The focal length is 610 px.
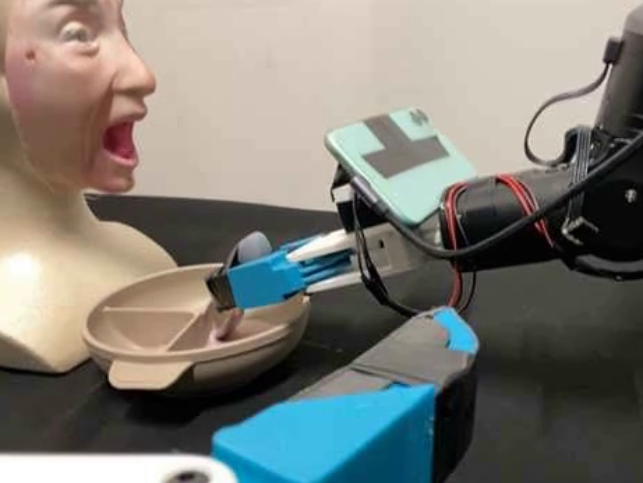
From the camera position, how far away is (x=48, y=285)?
20.19 inches

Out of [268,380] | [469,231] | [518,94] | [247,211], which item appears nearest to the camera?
[469,231]

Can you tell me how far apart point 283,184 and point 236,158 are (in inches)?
2.98

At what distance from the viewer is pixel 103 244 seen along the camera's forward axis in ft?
1.85

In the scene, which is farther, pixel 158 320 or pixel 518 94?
pixel 518 94

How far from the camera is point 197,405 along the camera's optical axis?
0.43 meters

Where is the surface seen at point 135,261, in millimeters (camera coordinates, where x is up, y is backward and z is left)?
(-19, -580, 170)

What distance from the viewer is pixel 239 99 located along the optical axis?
80.4 centimetres

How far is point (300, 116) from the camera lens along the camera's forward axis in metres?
0.78

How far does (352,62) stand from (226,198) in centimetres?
26.3

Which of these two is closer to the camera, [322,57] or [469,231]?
[469,231]

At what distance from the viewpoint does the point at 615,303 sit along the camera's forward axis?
513 mm

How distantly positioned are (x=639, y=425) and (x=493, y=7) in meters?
0.46

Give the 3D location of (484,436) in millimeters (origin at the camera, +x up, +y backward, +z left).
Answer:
(-124, -380, -104)

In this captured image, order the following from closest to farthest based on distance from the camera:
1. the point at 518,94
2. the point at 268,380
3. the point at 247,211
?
the point at 268,380 < the point at 518,94 < the point at 247,211

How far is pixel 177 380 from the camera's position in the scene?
1.320ft

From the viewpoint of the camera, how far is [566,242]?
341 millimetres

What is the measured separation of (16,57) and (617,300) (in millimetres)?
507

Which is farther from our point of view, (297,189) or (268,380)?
(297,189)

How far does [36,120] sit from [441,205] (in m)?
0.30

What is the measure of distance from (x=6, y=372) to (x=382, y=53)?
0.50m

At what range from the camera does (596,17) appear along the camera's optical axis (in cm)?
61.0

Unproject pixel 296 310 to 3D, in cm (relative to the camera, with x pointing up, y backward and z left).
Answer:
(-5.4, -47.8, 2.0)
